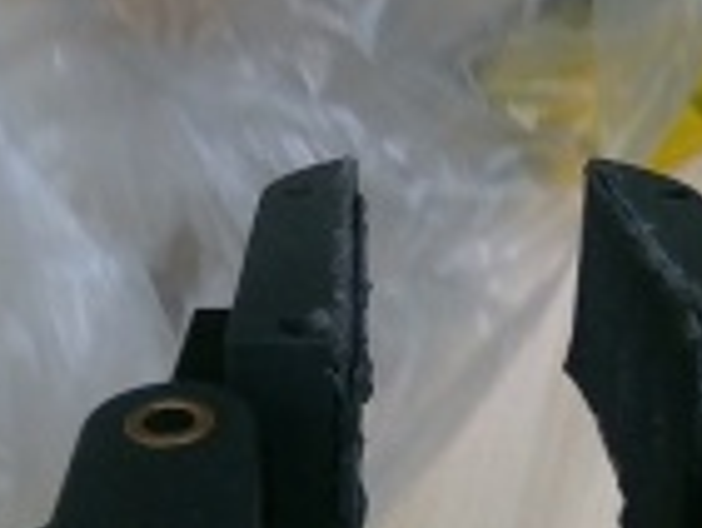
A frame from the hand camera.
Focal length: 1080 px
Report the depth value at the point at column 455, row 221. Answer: 8.9 in
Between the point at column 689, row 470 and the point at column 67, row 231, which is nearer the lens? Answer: The point at column 689, row 470
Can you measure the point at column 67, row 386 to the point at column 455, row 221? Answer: 3.3 in
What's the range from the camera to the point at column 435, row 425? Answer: 8.8 in
